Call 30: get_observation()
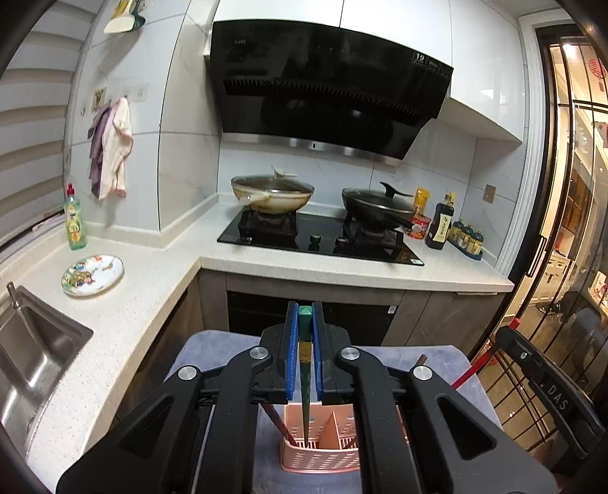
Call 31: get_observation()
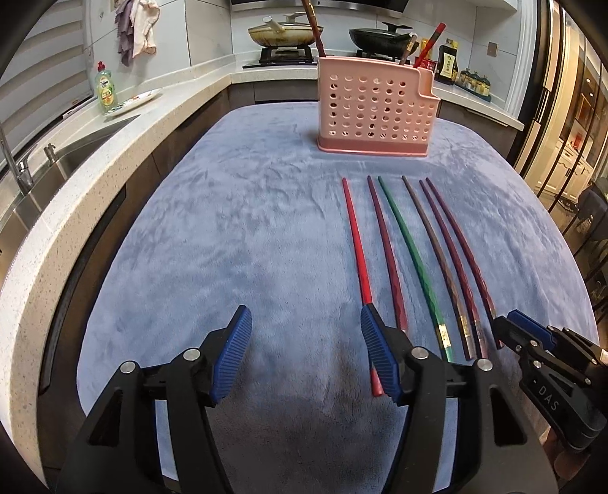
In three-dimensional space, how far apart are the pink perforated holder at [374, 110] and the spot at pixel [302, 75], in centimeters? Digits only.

53.0

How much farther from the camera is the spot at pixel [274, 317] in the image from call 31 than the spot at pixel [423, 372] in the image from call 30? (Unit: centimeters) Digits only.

11.0

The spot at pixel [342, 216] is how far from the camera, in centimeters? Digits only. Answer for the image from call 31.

24.1

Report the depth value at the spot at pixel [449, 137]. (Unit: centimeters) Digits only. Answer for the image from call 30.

105.2

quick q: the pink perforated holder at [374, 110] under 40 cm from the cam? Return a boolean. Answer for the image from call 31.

true

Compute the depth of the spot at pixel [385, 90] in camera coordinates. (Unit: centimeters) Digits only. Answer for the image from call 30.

68.1

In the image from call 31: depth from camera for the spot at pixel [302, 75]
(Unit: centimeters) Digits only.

62.8

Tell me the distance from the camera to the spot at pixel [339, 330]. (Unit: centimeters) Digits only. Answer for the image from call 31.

16.5

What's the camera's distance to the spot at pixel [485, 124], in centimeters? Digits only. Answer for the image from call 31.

69.5

